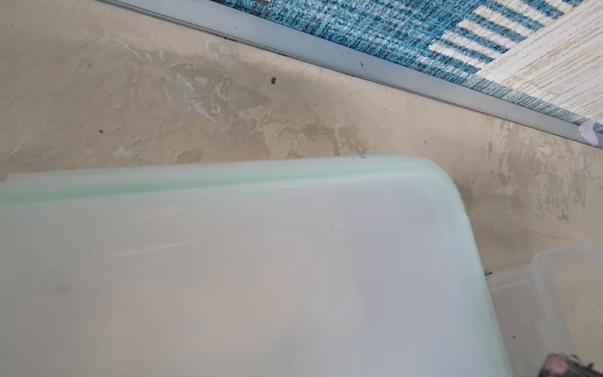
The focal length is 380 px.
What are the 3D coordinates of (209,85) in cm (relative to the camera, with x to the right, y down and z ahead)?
(-5.3, -5.4, 21.7)

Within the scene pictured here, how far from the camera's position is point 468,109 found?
14.01 inches

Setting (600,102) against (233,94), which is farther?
(600,102)

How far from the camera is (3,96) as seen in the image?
157mm

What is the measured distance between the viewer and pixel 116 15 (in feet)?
0.650

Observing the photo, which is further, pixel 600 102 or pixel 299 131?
pixel 600 102

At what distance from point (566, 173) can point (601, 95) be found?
0.086 m

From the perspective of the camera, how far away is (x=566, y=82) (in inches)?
15.96

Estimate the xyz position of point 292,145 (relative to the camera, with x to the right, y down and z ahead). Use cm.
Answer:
(-0.7, -2.4, 24.0)

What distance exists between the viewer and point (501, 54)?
1.151 ft

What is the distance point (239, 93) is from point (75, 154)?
9.6cm

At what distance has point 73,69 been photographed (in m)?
0.178

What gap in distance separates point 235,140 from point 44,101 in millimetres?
93

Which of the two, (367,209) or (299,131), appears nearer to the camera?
(367,209)

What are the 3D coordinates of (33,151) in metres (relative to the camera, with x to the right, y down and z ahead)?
(-0.114, -0.015, 0.157)

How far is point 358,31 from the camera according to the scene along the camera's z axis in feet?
1.008

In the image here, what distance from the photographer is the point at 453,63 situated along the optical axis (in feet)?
1.162

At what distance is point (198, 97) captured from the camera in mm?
211

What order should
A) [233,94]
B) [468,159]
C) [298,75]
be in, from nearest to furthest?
[233,94], [298,75], [468,159]

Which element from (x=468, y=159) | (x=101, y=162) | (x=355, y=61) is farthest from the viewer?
(x=468, y=159)

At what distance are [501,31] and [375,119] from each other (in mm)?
132

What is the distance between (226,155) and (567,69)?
34.8cm

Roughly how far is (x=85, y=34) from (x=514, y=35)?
317mm
